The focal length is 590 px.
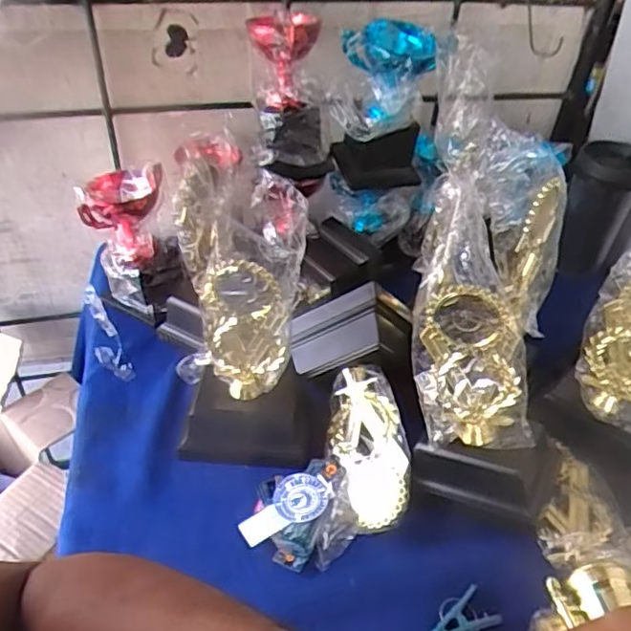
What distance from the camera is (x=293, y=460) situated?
0.555m

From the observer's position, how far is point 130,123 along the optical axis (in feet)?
2.346

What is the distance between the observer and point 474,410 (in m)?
0.491

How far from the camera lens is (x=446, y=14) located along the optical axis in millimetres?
702

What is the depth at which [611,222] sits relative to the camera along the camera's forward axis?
28.59 inches

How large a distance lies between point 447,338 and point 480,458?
0.363 ft

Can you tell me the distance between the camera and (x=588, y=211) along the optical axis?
0.738 m

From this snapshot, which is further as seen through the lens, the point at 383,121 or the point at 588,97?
the point at 588,97

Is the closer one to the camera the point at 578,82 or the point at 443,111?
the point at 443,111

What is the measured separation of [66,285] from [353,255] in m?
0.453

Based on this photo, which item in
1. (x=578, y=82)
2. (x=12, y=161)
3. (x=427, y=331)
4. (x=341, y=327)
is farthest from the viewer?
(x=578, y=82)

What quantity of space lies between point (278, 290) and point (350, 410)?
0.549 ft

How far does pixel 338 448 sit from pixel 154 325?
0.273 m

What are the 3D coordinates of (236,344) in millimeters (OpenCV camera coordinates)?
(-69, 25, 517)

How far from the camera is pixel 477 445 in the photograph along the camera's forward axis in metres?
0.496

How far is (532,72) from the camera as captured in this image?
0.774 m

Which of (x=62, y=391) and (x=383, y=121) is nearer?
(x=383, y=121)

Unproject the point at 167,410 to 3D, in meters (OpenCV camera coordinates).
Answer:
(-0.145, 0.094, 0.582)

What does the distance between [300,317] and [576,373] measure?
267 millimetres

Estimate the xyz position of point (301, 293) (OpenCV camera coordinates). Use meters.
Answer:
(-0.015, -0.025, 0.647)

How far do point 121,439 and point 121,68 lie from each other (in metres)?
0.453

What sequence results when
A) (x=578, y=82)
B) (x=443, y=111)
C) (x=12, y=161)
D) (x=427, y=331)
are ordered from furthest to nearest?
(x=578, y=82)
(x=12, y=161)
(x=443, y=111)
(x=427, y=331)

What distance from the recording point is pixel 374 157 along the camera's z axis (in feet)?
2.172
